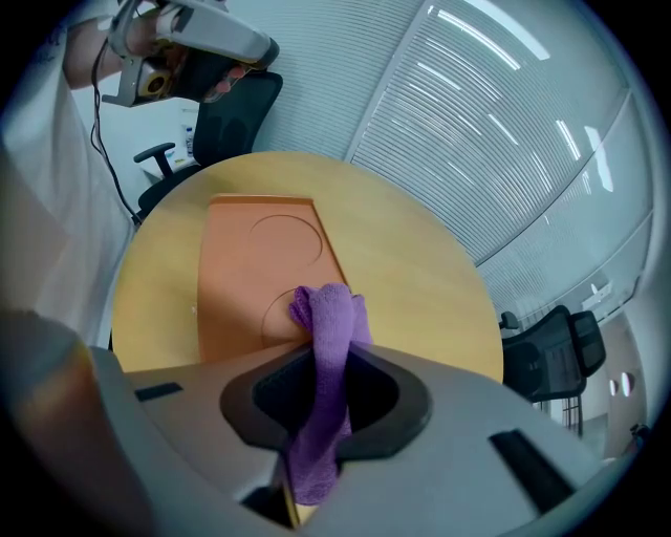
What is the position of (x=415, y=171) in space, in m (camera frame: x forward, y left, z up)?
(0.699, -0.421, 0.485)

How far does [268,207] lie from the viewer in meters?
0.197

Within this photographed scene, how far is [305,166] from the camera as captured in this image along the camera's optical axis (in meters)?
0.471

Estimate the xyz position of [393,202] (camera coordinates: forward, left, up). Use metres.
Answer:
(0.546, -0.220, 0.230)

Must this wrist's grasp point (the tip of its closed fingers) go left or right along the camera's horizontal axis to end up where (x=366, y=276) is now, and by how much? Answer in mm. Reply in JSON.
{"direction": "right", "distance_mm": 66}

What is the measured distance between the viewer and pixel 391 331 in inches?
9.51

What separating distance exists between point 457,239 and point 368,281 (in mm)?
952

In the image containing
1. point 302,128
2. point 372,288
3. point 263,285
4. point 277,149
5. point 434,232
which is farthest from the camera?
point 277,149

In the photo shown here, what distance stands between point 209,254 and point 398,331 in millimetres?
289

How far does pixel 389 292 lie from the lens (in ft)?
0.947

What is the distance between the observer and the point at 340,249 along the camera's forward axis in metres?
0.305

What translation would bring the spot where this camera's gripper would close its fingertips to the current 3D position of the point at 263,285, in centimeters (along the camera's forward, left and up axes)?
(3.6, 6.0, 3.3)

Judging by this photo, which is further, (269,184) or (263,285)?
(269,184)

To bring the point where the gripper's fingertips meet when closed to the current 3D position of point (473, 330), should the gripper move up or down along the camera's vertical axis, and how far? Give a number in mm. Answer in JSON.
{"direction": "down", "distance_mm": 123}

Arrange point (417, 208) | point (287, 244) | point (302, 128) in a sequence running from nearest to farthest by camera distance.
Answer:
point (287, 244) < point (417, 208) < point (302, 128)

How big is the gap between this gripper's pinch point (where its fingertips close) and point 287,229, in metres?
0.137

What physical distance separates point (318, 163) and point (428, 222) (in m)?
0.486

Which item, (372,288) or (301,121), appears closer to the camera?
(372,288)

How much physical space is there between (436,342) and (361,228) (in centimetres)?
29.8

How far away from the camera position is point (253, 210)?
0.185 meters

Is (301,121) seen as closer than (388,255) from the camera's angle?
No

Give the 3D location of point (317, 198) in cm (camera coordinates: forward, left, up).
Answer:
(37.7, 4.3, 16.5)

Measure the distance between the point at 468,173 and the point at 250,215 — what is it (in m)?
0.971

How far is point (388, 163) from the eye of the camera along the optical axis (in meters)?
0.719

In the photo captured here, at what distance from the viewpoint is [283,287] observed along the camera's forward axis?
14.9 centimetres

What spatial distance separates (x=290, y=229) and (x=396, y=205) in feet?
1.594

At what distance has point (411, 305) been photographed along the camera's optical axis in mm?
290
